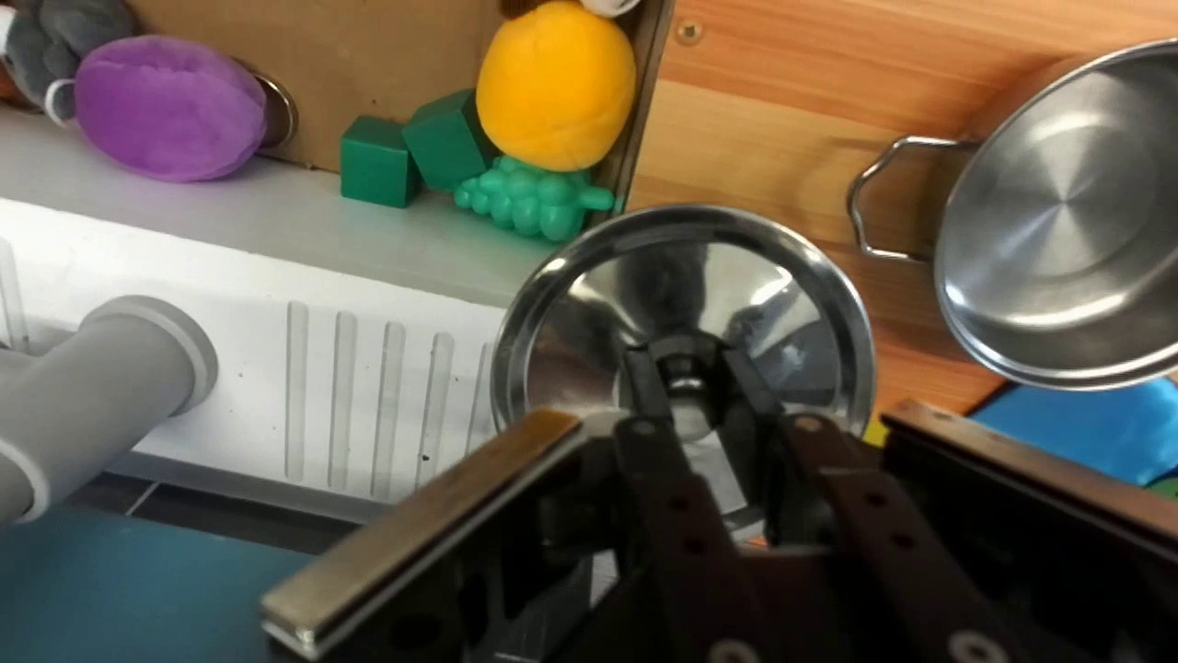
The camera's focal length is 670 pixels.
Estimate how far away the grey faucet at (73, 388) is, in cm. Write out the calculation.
True size ≈ 4.3 cm
Endpoints: (46, 350), (121, 455)
Size in the image = √((121 - 46)² + (455 - 350)²) = 129 px
Depth = focal length × true size / size in the image = 670 × 4.3 / 129 = 22.3 cm
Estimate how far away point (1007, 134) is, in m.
0.20
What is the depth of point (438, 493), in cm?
10.5
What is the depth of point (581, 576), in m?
0.12
